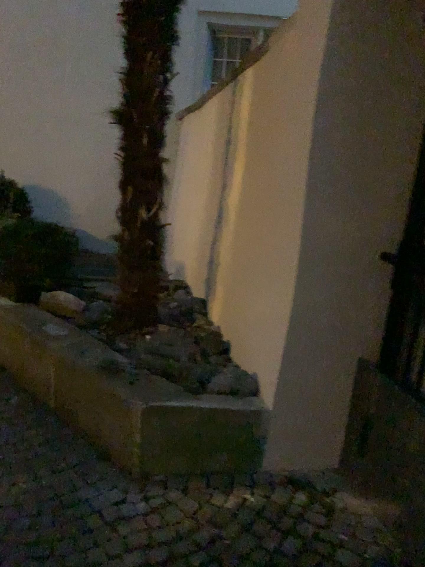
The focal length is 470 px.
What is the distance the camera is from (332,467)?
7.29ft

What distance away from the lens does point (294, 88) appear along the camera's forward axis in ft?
6.97

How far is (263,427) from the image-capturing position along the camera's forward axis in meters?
2.14

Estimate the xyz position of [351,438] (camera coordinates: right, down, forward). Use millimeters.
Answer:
(651, 748, 2180)

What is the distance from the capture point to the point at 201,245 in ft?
14.8

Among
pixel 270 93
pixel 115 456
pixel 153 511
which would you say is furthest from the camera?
pixel 270 93

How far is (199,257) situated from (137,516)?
2864 millimetres

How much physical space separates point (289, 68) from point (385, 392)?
4.95 feet

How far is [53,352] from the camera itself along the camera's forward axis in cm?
276

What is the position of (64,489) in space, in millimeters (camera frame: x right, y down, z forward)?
(-650, 934, 2070)

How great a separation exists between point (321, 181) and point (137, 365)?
4.40 feet

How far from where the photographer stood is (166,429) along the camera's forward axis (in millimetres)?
2115

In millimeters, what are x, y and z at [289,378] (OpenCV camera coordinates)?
(347, 450, 2084)

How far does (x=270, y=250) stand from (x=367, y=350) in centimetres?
70

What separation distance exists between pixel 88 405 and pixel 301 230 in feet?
4.77

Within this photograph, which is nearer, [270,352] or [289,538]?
[289,538]

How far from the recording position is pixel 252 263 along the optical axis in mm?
2717

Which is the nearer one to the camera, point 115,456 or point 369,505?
point 369,505

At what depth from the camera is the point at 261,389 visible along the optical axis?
2.33 metres

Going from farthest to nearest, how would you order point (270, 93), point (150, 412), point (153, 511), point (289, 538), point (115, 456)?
point (270, 93), point (115, 456), point (150, 412), point (153, 511), point (289, 538)

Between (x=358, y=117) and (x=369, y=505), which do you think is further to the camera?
(x=369, y=505)

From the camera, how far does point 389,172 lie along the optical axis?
75.6 inches

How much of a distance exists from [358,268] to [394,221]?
0.24m
